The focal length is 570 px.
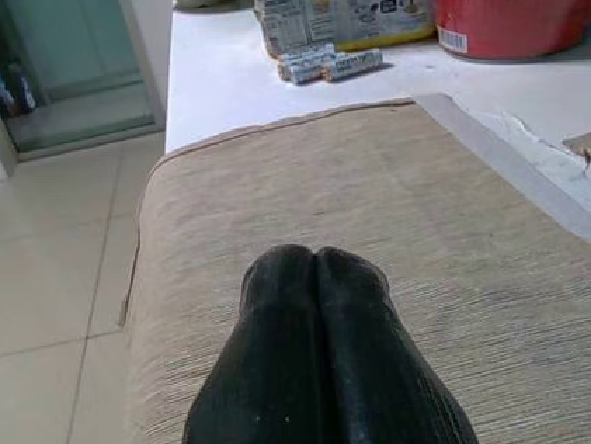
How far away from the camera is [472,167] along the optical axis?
30.0cm

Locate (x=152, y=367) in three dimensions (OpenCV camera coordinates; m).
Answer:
(-0.055, 0.056, 0.215)

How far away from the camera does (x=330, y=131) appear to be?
0.356 m

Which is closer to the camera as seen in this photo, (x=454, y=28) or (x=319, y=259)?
(x=319, y=259)

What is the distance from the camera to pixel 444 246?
249mm

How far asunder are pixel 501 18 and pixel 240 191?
226 mm

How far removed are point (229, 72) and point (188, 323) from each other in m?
0.307

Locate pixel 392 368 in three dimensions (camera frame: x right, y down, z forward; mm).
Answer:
(11, 17, 65)

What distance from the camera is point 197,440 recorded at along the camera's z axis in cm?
6.4

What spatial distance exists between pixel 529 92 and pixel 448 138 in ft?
0.269

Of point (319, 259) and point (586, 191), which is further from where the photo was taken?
point (586, 191)

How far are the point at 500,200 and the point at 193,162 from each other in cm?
18.1

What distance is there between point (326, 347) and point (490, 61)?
15.58 inches

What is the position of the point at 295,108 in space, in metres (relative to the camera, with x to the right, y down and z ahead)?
(0.000, -0.079, 0.401)

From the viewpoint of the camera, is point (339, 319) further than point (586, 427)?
No

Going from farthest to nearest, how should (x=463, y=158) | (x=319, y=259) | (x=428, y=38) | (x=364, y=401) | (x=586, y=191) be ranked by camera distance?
(x=428, y=38) → (x=463, y=158) → (x=586, y=191) → (x=319, y=259) → (x=364, y=401)

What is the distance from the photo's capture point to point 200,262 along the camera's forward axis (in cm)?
26.3

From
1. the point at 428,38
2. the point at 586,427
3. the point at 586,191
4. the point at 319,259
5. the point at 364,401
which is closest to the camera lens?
the point at 364,401

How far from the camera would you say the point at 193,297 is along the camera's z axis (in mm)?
242

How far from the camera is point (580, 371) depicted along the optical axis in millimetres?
187

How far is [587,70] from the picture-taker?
383mm

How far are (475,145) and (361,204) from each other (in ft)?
0.271

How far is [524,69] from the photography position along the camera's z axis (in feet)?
1.312
